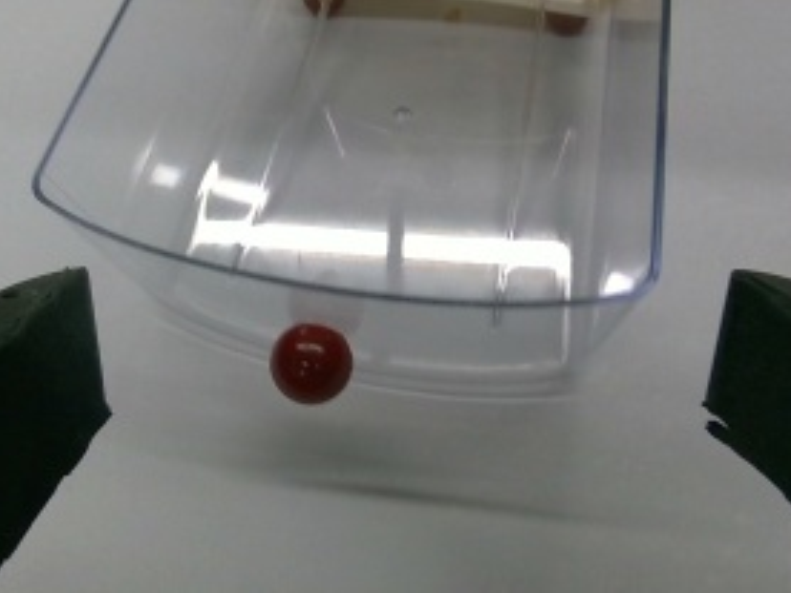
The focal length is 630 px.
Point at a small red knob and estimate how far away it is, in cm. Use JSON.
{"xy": [313, 353], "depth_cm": 12.6}
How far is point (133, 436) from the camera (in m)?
0.160
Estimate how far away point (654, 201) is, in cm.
18.4
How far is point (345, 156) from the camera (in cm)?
20.7
